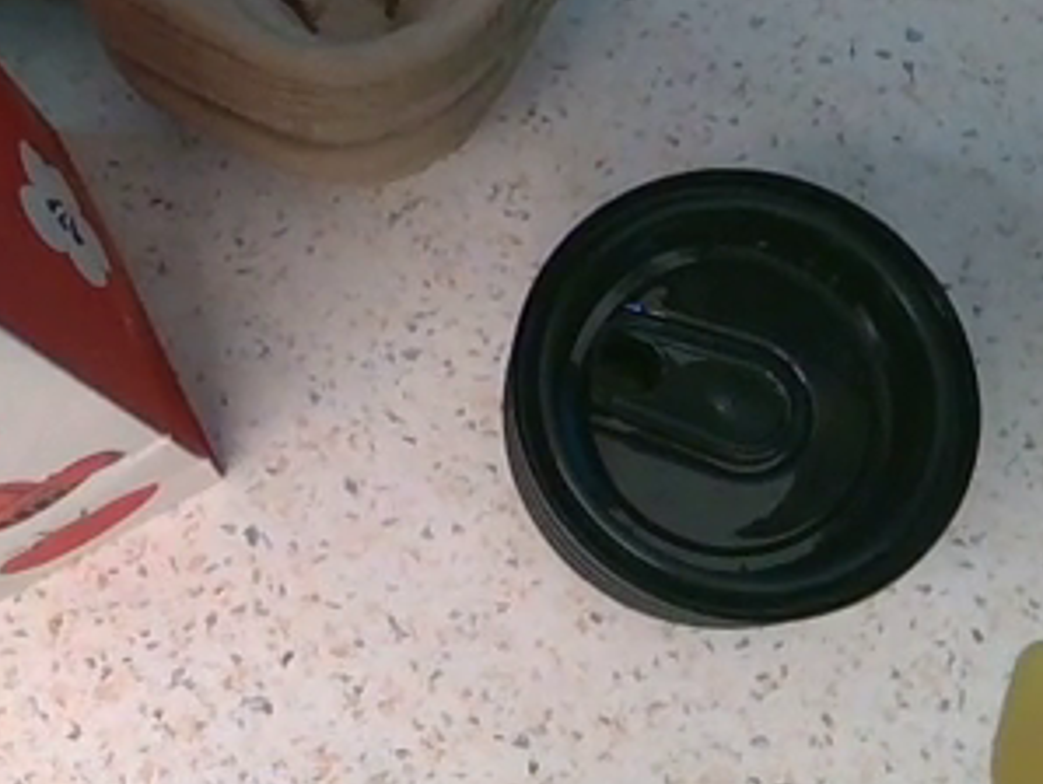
Want the glossy round black lid closer to the image centre? Push it from which side, right or left?

right

If the glossy round black lid gets towed away from the middle of the image, which side goes last, left or right?

left

